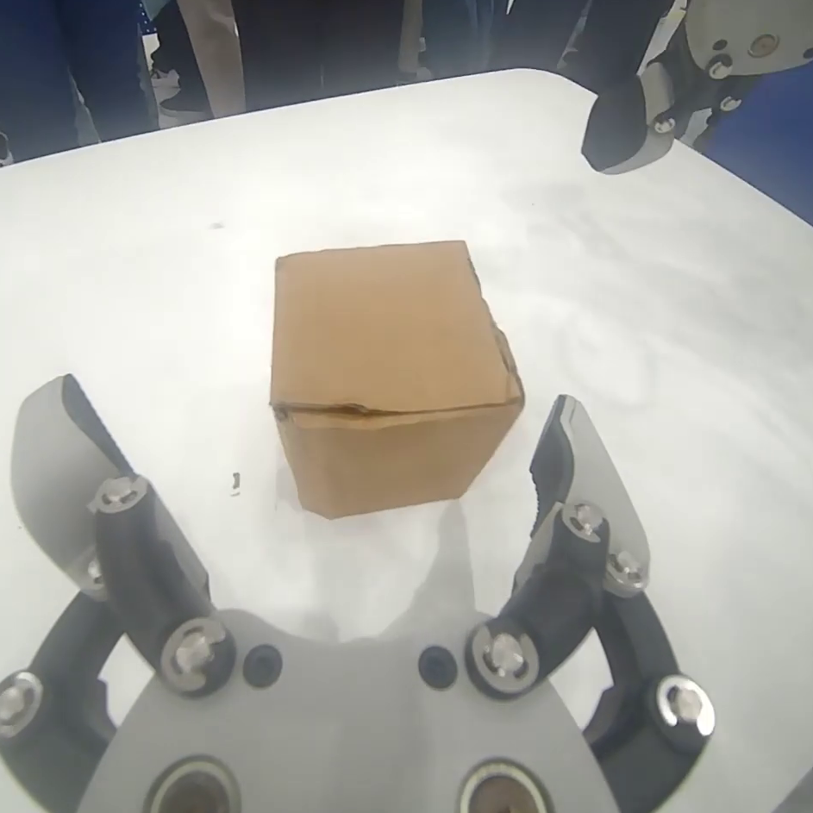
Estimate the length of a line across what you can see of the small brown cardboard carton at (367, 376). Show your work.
Actual size ~ 8.1 cm
Edges: (270, 393), (511, 353)
Size in pixels = sqrt((511 - 270)**2 + (393 - 353)**2) = 244 px
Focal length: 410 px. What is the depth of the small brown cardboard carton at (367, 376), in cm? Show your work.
Depth = focal length * actual size / size in pixels = 410 * 8.1 / 244 = 13.6 cm
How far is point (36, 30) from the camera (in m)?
0.714
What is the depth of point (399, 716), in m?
0.051
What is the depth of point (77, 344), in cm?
24.9
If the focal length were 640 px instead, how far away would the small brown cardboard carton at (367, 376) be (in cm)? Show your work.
Depth = focal length * actual size / size in pixels = 640 * 8.1 / 244 = 21.2 cm
